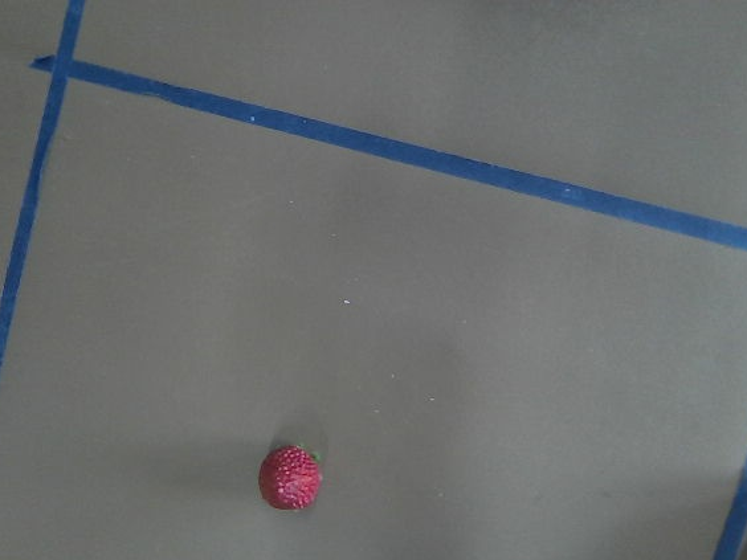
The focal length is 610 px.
The strawberry lies at roughly 30.0 cm from the camera.
The width of the strawberry is 3.0 cm.
